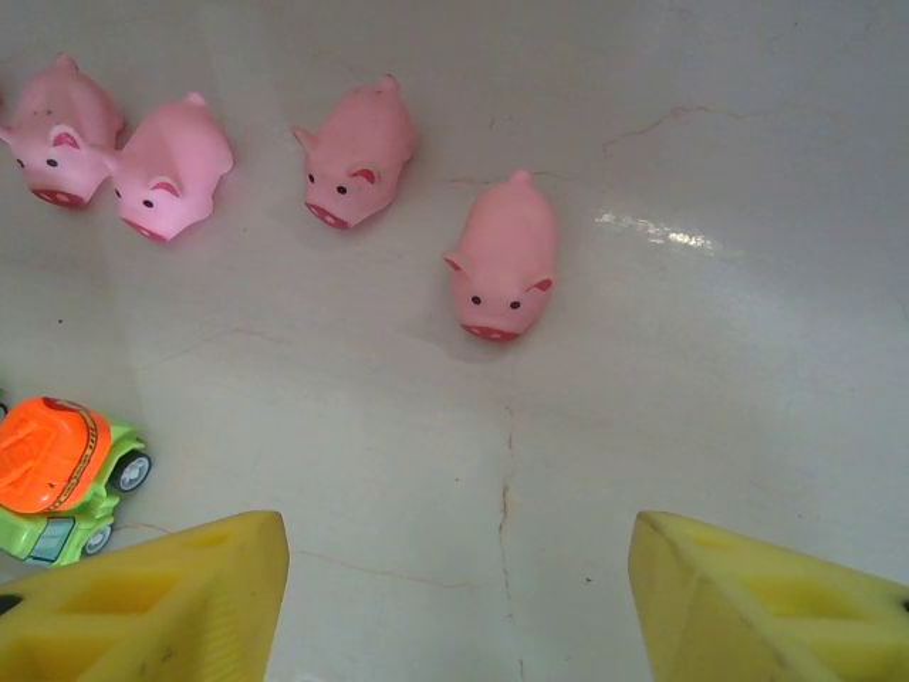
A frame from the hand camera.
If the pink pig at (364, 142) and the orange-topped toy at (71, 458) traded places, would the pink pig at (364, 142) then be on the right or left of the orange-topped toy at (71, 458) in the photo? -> left
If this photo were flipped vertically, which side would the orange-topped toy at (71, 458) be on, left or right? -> left
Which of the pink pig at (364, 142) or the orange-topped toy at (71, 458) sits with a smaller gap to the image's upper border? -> the pink pig
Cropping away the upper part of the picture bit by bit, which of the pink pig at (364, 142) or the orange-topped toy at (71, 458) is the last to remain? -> the orange-topped toy
